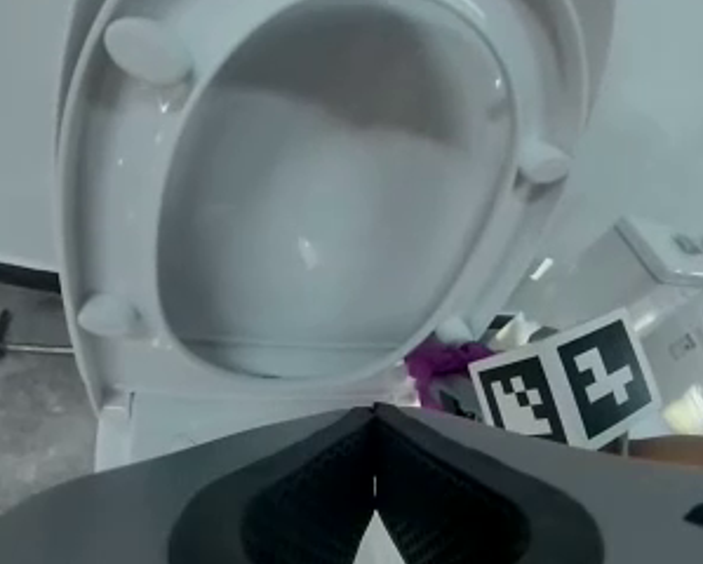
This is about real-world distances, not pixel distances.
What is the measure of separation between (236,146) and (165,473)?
0.754ft

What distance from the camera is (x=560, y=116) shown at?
0.208 m

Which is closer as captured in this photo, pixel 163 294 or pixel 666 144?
pixel 163 294

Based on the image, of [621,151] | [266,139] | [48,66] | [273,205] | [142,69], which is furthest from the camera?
[621,151]

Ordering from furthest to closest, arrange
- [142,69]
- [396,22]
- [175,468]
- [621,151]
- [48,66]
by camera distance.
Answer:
[621,151]
[48,66]
[396,22]
[142,69]
[175,468]

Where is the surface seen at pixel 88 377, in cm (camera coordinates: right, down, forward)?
(-24.9, 9.7, 30.0)

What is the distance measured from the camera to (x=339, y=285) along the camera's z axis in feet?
1.224

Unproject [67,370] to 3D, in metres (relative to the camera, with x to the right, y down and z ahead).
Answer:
(-0.671, 0.228, 0.730)

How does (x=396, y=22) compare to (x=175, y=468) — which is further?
(x=396, y=22)

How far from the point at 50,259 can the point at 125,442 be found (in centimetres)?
65.9

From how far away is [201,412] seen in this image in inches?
14.90

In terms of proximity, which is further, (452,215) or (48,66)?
(48,66)

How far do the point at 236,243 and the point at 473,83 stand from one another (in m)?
0.241

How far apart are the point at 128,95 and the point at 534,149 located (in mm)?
254

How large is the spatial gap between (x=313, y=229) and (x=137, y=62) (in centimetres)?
20.2

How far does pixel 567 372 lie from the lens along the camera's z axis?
0.556ft

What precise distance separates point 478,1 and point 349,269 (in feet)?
0.855

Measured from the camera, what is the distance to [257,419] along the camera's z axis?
1.311 ft

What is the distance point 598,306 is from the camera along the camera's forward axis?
548mm

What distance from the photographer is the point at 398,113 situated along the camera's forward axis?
0.824 feet

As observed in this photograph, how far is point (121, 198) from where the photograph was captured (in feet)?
0.628

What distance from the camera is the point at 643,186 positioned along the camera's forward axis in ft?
2.260

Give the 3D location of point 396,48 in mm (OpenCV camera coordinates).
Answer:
(30, -158, 210)
